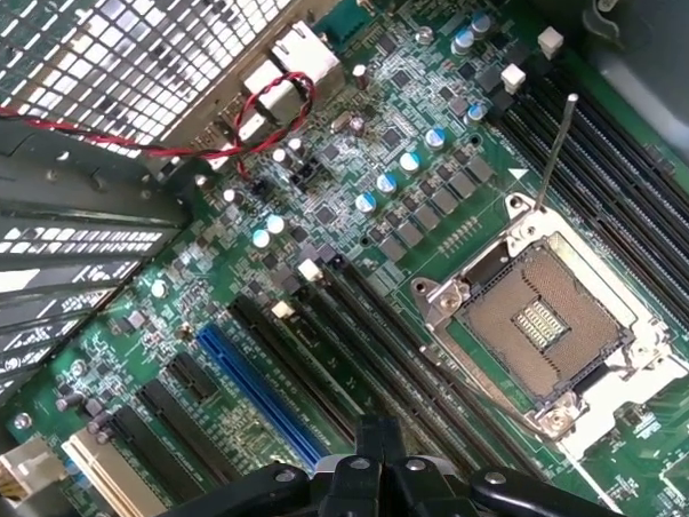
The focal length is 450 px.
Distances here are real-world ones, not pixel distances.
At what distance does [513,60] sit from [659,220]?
9.3 centimetres

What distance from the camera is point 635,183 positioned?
0.191 m

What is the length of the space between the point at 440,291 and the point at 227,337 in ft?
0.337

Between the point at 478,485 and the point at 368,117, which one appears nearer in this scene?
the point at 478,485

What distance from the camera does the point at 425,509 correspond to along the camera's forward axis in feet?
0.265

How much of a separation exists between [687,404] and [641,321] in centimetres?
4.1

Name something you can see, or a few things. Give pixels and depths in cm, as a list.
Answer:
- empty processor socket (544, 321): 20.1 cm

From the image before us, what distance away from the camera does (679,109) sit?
180 mm

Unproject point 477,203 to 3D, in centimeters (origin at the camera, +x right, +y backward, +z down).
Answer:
(6.0, -20.3, -2.5)

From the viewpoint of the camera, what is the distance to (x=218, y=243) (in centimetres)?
21.5

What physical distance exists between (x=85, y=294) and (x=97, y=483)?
9.0 cm

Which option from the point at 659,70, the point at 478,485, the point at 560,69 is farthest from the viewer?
the point at 560,69

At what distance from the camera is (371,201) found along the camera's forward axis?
0.199 meters

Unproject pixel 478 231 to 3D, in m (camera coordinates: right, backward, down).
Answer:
(0.060, -0.203, -0.012)

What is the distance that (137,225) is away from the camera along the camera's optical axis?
0.177 metres

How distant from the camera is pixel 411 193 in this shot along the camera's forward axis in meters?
0.205

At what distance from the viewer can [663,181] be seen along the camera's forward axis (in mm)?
190

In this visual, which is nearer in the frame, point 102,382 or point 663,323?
point 663,323
